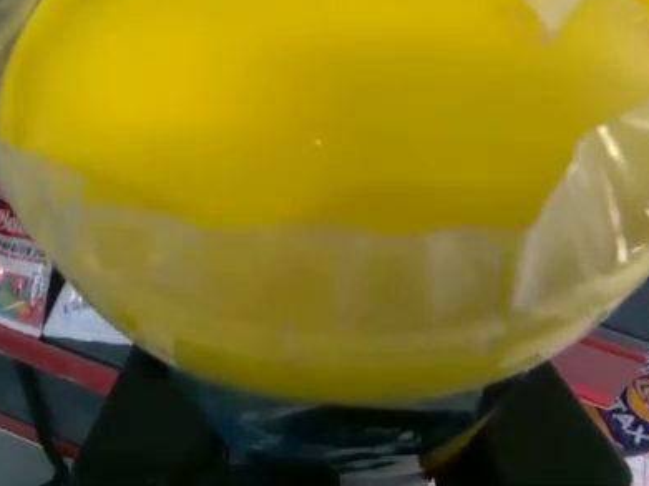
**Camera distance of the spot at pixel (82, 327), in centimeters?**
About 66.1 cm.

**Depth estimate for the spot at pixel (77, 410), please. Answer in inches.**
About 38.9 in.

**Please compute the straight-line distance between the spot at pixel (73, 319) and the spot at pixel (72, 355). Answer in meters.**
About 0.045 m.

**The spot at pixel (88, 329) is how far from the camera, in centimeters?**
About 66.2 cm.

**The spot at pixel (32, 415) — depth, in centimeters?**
About 97.7 cm.

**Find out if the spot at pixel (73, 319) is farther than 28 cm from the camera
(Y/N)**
Y.

